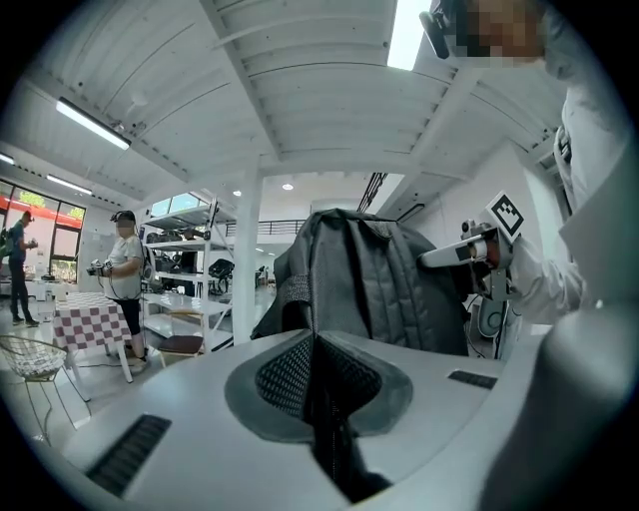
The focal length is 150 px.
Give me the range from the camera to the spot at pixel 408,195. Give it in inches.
Close to 120.8 inches.
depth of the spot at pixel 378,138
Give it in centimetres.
162.8 centimetres or so.
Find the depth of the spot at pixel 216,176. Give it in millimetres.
Maybe 2074 millimetres.
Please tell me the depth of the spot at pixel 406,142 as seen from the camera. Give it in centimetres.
It's 160.6 centimetres away.
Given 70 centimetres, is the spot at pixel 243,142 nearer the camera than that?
no
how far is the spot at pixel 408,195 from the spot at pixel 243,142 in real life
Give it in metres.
It's about 3.470 metres.
